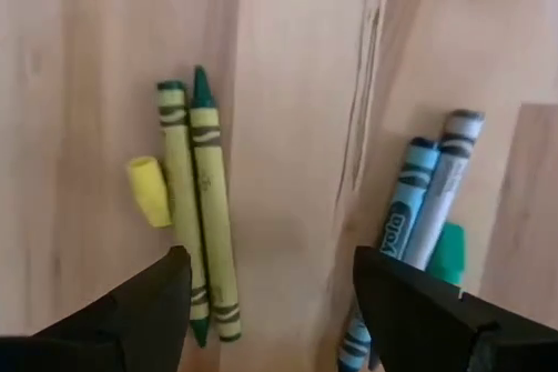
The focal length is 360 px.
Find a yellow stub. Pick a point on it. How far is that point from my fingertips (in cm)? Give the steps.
Where the fingertips would meet: pixel (279, 260), depth: about 10.9 cm
Yellow stub: pixel (150, 190), depth: about 11.5 cm
Ahead = object depth - fingertip depth = 11.5 - 10.9 = 0.6 cm
Right of the fingertips: about -4.1 cm
Down from the fingertips: about -2.1 cm
Straight-line distance = sqrt(ahead^2 + right^2 + down^2) = sqrt(0.6^2 + (-4.1)^2 + (-2.1)^2) = 4.6 cm
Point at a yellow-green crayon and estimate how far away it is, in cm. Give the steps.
Location: (204, 111)
Opposite edges: (198, 66), (228, 340)
Span in pixels = sqrt((228 - 198)^2 + (340 - 66)^2) = 276 px
True span: about 9.2 cm
Distance from the camera = focal length * true span / span in pixels = 360 * 9.2 / 276 = 12.0 cm
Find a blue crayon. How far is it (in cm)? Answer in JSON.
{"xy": [423, 153], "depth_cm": 10.7}
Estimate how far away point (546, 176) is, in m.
0.110
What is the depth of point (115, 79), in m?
0.115
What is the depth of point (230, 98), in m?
0.113
